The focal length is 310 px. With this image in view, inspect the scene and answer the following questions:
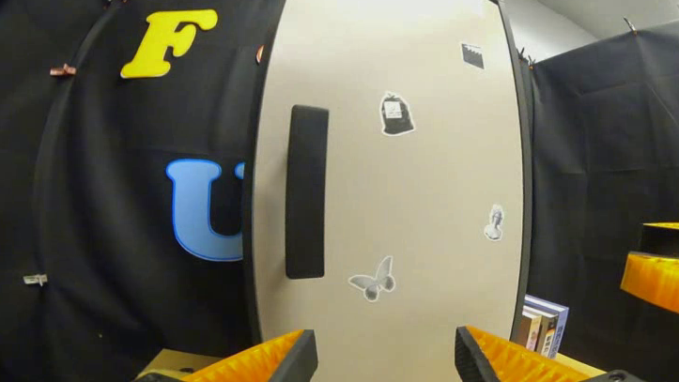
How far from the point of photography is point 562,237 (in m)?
1.063

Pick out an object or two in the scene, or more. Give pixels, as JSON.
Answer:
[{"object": "butterfly sticker", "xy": [374, 283]}, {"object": "dark upright handle", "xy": [306, 191]}]

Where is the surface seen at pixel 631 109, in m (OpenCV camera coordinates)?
(1.149, -0.385, 0.730)

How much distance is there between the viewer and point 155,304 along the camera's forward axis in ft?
2.321

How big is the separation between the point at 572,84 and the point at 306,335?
1.543 metres

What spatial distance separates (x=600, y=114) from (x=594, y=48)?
1.229 feet

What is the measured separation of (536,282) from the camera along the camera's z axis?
3.727 feet

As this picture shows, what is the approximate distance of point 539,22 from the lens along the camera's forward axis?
1338 mm

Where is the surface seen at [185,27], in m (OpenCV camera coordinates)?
(-0.549, -0.614, 0.781)

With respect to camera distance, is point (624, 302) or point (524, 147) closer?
point (524, 147)

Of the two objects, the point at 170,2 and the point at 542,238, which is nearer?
the point at 170,2

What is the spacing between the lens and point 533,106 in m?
1.213

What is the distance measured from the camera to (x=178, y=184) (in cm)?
75.8

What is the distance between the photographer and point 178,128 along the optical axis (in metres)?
0.768

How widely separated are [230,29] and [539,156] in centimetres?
143.2

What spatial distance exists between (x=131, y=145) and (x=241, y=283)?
0.560m

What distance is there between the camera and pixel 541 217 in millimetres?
1156

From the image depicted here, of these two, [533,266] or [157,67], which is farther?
[533,266]
